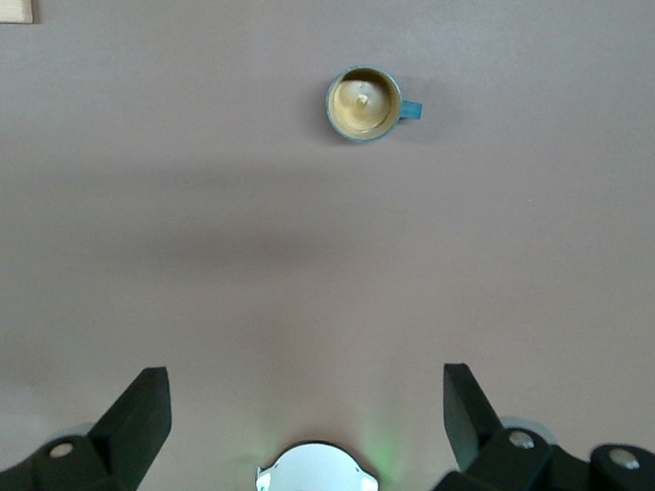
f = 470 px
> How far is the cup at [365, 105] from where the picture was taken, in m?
0.583 metres or so.
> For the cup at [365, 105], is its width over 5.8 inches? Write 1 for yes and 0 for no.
0
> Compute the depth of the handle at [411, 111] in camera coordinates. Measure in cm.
That's 56.4 centimetres.
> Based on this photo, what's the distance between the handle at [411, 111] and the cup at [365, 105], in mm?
About 59 millimetres apart.
